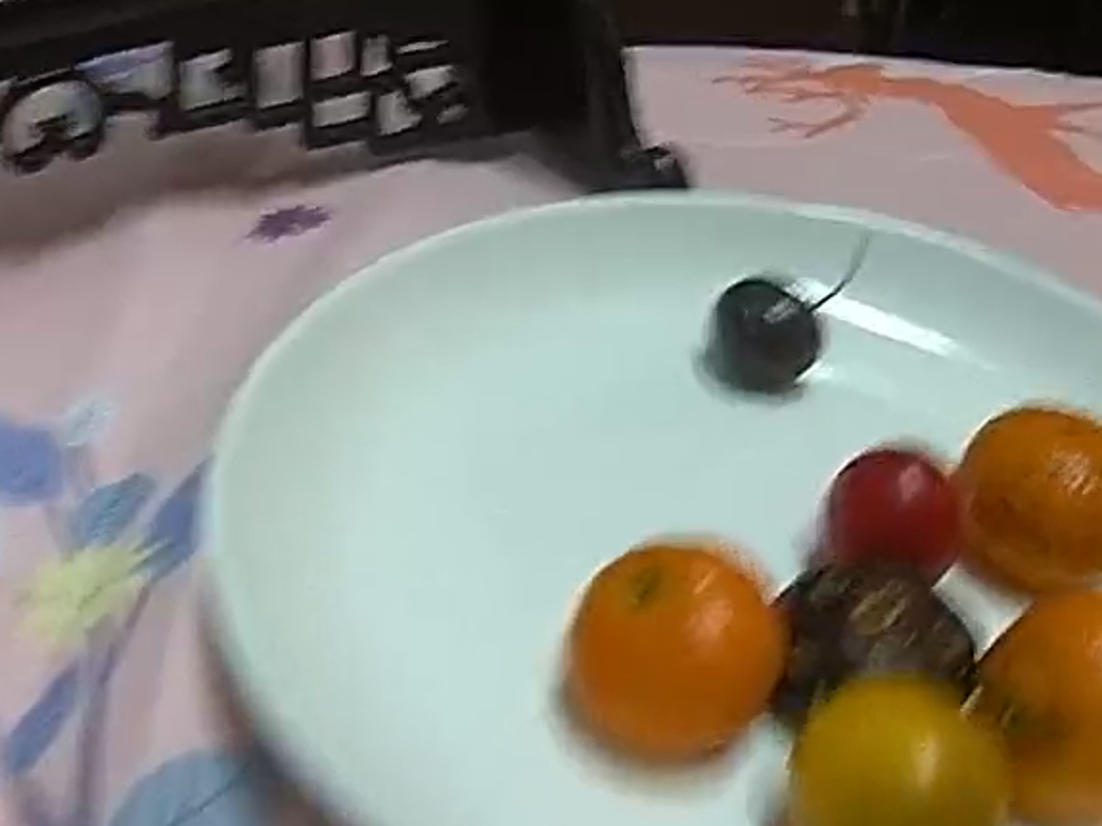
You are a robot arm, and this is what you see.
**Question:** Were the two exactly the same model, which would appear tinier in this gripper's view, the dark cherry near (767, 332) or the orange near (671, 669)?
**Answer:** the dark cherry

**Question:** Consider two claims. First: the dark cherry near (767, 332) is farther from the lens than the orange near (671, 669). Second: the orange near (671, 669) is farther from the lens than the dark cherry near (767, 332). Which one is wrong, the second claim or the first claim?
**Answer:** the second claim

**Question:** After the wrist spins the camera 360 degrees about its viewing axis, where does the dark cherry near (767, 332) appear, left or right?
**Answer:** right

